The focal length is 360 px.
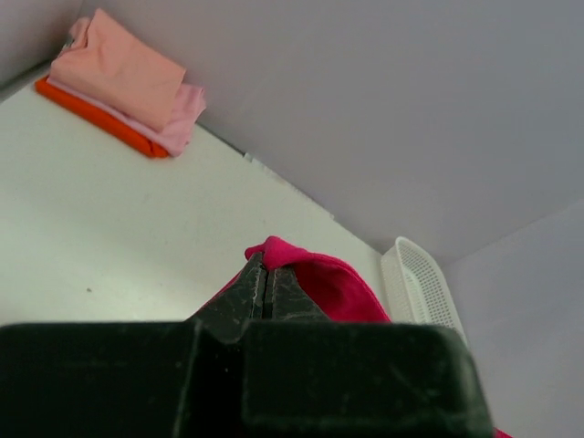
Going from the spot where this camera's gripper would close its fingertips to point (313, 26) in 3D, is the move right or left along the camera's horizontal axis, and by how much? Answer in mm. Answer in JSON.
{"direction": "right", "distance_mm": 63}

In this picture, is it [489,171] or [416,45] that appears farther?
[489,171]

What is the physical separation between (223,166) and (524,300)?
0.843 meters

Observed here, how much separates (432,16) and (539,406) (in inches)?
33.93

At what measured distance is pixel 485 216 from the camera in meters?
1.020

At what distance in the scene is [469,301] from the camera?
104.6 centimetres

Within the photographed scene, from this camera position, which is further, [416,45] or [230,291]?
[416,45]

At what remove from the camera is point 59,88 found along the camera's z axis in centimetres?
61.6

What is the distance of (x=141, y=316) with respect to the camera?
52.3cm

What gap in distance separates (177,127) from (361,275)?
599 millimetres

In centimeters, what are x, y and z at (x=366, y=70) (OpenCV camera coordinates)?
(17.8, -33.2, 77.9)

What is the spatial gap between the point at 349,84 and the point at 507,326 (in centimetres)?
73.8

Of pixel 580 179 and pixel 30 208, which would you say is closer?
pixel 30 208

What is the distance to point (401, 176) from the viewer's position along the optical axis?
959 mm

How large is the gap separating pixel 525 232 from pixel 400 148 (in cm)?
47.0

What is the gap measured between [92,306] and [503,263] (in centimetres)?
104.1

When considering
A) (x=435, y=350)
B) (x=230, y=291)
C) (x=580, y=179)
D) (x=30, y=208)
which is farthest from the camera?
(x=580, y=179)

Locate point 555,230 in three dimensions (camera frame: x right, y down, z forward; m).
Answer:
(0.728, 0.021, 0.955)

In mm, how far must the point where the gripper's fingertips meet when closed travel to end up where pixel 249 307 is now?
61

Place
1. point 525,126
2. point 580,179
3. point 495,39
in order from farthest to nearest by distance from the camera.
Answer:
point 580,179 > point 525,126 > point 495,39

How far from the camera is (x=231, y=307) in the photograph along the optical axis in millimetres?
88

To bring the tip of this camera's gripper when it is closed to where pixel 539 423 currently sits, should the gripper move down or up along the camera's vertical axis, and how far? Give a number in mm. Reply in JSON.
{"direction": "down", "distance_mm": 421}

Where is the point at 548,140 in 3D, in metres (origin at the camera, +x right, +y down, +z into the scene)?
(0.630, -0.197, 0.846)

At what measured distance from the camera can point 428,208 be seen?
40.29 inches

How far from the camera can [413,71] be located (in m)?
0.771

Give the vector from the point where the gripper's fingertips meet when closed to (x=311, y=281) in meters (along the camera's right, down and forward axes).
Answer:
(0.017, 0.008, 0.003)

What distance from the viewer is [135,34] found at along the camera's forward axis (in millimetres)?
761
